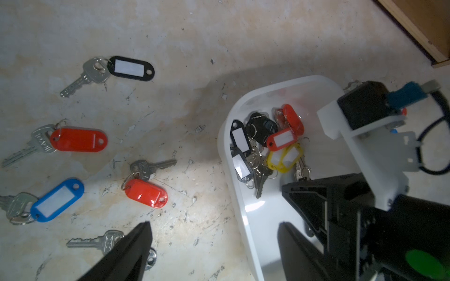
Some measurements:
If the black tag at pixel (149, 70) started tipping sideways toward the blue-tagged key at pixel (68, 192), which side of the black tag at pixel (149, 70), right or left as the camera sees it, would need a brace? left
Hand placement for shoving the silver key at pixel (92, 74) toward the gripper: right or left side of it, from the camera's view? left
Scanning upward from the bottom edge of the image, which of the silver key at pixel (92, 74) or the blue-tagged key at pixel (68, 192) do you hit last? the silver key
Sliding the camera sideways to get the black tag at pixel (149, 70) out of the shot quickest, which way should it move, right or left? right
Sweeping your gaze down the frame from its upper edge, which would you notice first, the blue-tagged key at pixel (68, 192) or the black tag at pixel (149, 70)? the black tag
